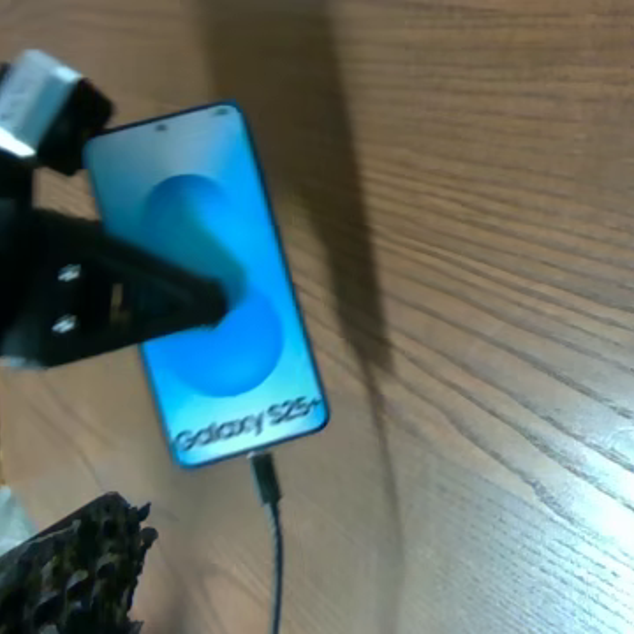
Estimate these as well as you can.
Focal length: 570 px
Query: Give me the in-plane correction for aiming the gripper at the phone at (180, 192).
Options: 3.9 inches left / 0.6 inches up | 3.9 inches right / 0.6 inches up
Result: 3.9 inches left / 0.6 inches up
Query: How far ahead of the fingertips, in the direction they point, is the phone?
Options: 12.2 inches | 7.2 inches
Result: 7.2 inches
